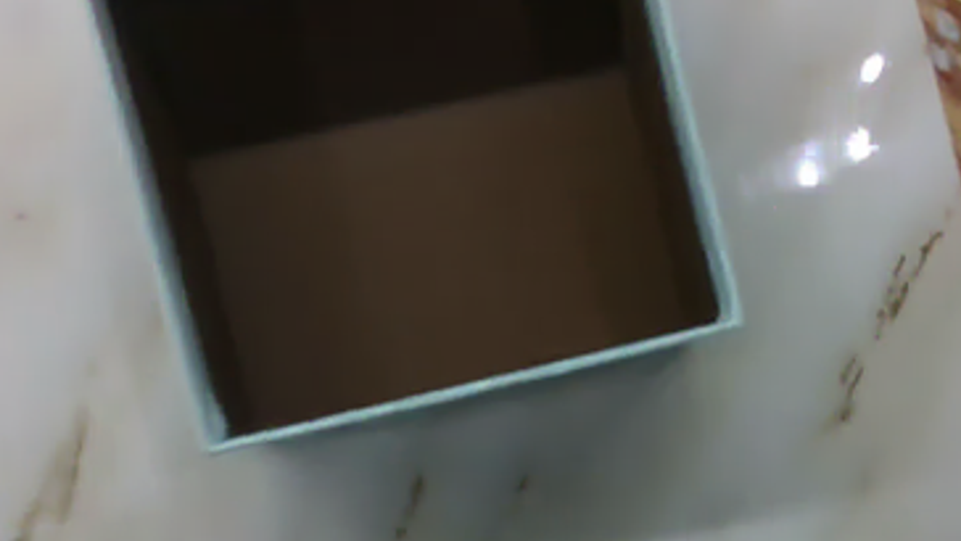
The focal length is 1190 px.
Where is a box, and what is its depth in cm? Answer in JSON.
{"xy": [399, 91], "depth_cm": 37.3}
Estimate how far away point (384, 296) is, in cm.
37.4
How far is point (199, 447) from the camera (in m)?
0.374
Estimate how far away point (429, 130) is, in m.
0.374
